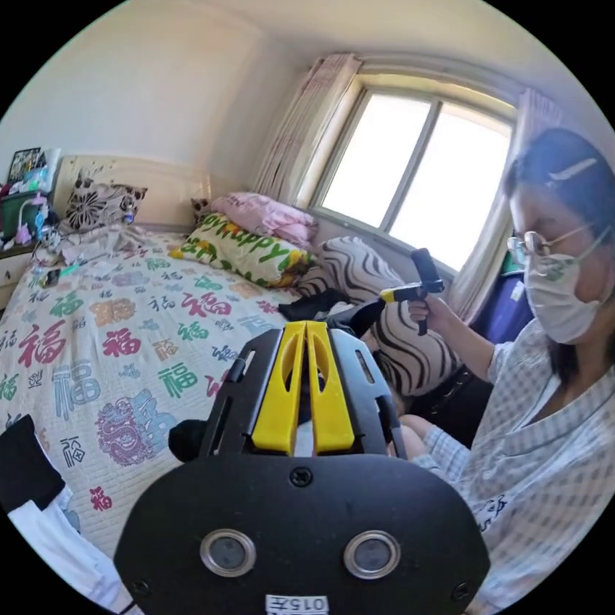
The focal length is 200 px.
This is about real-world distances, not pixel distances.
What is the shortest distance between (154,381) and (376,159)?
7.284 feet

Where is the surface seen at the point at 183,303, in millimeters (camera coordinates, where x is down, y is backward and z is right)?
(-22, -803, -544)

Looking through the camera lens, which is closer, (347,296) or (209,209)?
(347,296)

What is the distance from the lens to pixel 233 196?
1529 millimetres

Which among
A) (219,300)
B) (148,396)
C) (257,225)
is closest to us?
(148,396)

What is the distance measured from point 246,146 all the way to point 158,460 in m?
2.698

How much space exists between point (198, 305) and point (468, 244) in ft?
6.114

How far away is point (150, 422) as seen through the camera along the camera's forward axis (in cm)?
34.4

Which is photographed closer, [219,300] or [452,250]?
[219,300]

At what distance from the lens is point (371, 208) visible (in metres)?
1.693

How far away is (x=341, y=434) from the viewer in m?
0.060

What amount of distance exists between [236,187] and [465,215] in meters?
2.328

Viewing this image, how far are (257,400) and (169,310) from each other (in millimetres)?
852

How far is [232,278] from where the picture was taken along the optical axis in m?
1.252

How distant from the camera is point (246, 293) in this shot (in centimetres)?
113.6

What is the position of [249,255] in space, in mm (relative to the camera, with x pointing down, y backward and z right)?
(-347, -1304, -387)

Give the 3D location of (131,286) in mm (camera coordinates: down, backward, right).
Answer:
(-111, -746, -828)

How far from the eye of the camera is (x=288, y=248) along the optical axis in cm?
134.5

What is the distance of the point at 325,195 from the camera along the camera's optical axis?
6.301ft

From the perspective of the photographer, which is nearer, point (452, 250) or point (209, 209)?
point (452, 250)

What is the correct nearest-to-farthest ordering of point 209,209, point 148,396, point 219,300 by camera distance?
point 148,396, point 219,300, point 209,209

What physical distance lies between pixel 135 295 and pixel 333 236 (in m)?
1.432

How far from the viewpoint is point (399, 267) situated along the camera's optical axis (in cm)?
135.1
